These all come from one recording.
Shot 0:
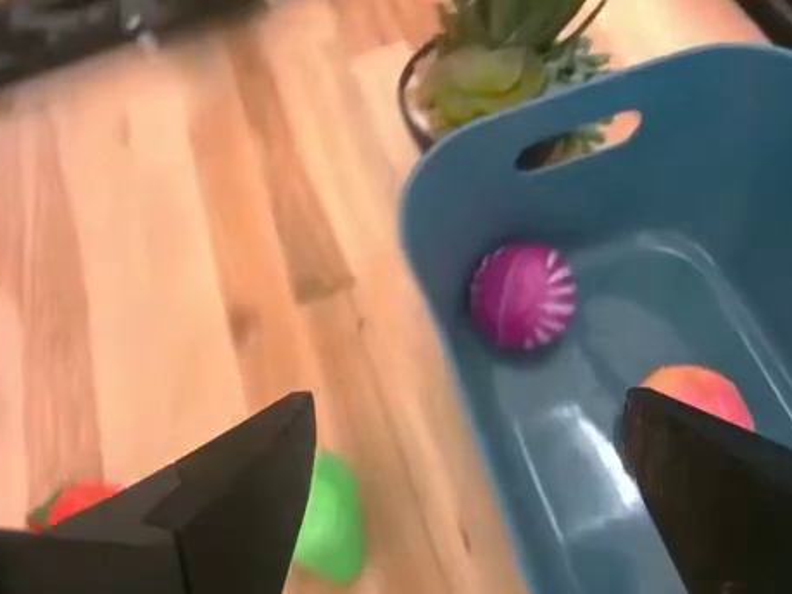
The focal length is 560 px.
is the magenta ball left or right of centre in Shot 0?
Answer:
right
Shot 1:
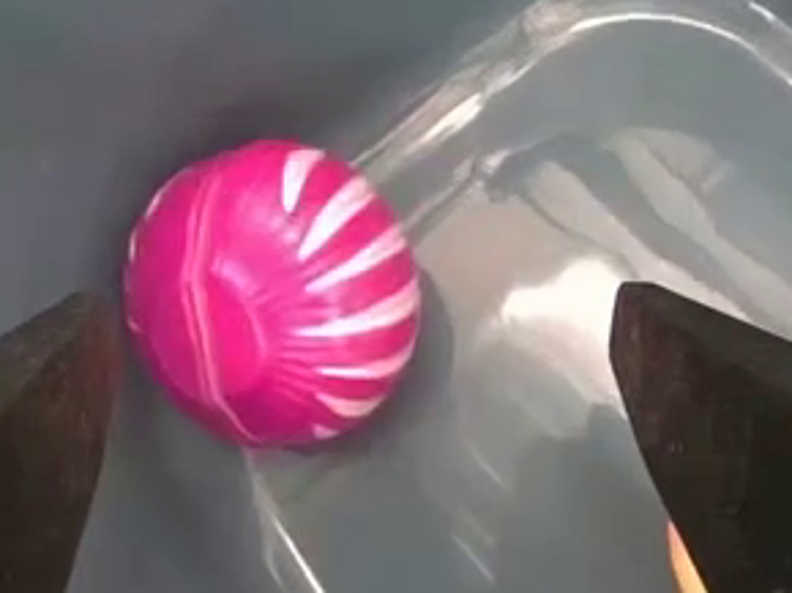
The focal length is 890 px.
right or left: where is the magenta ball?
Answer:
left
